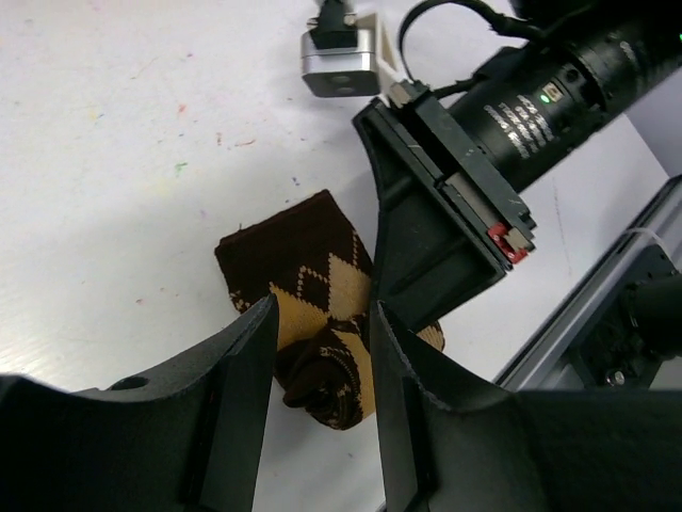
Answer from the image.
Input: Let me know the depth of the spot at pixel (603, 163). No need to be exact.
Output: 0.45 metres
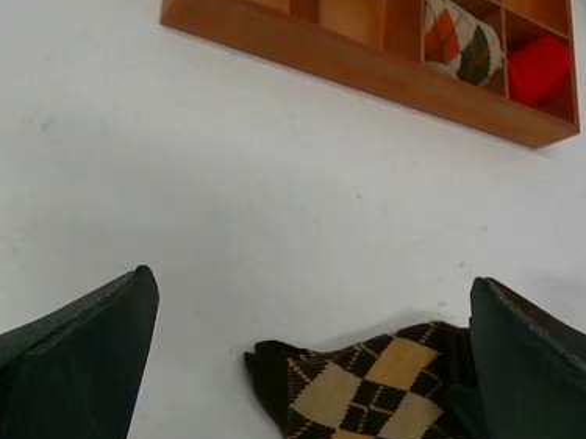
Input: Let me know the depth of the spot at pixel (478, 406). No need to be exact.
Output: 0.36 metres
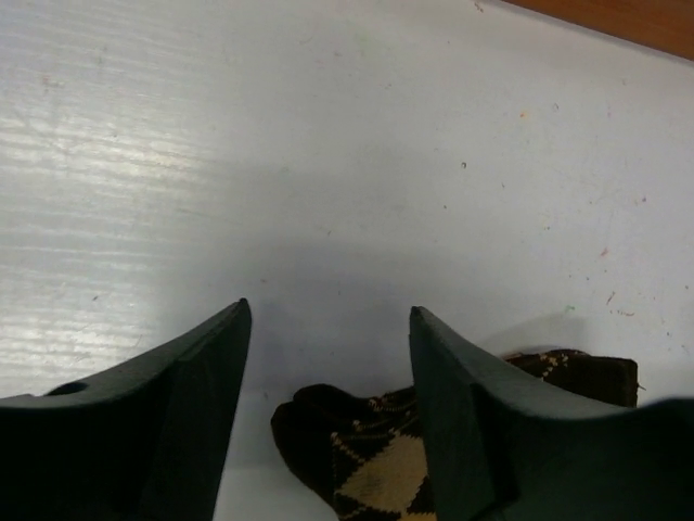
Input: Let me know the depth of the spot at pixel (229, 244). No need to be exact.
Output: 0.18 metres
